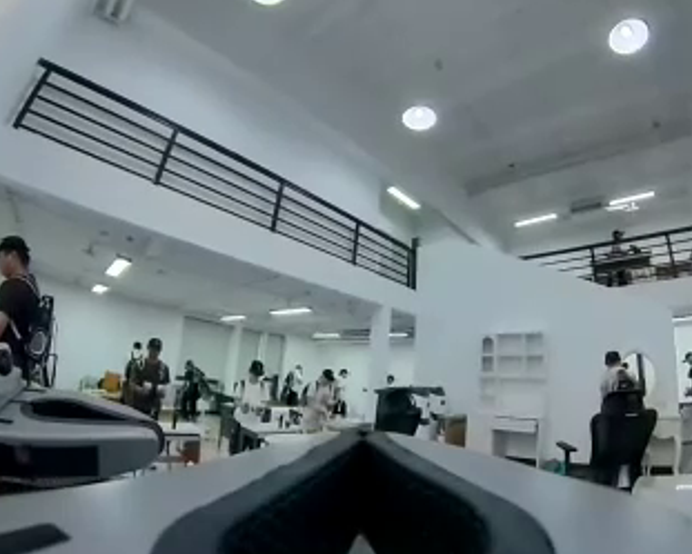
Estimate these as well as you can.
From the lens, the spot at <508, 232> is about 9.49 meters away.
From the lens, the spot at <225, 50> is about 4.16 meters away.
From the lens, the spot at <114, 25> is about 3.15 meters away.
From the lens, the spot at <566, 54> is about 4.12 meters away.
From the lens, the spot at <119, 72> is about 3.24 meters away.
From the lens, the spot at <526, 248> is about 9.18 meters away.
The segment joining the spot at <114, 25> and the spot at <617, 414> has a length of 6.34 meters.
